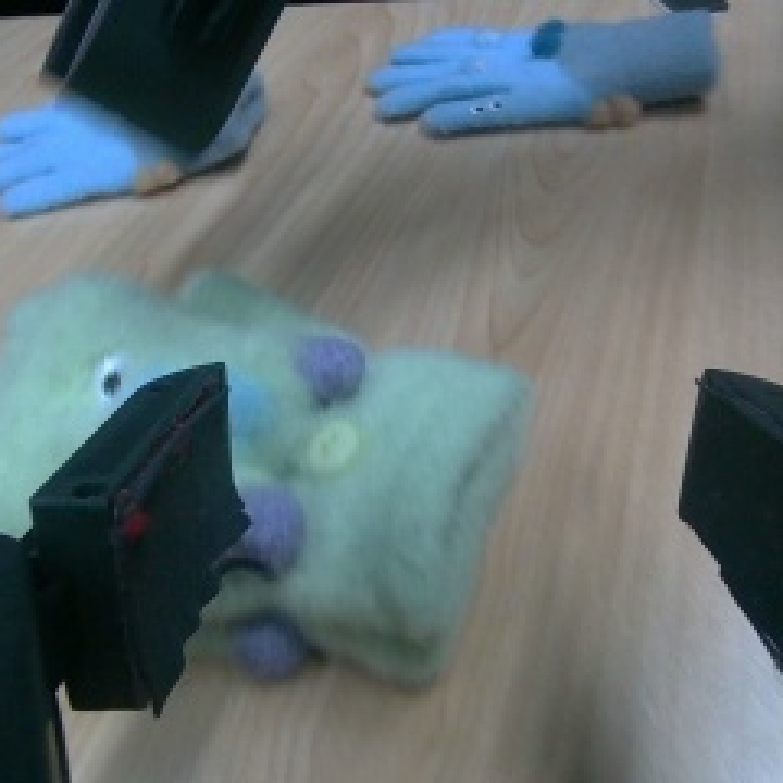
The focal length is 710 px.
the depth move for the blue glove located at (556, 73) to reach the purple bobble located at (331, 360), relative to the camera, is closer
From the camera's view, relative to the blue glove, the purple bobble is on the left.
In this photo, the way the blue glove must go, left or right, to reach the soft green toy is left.
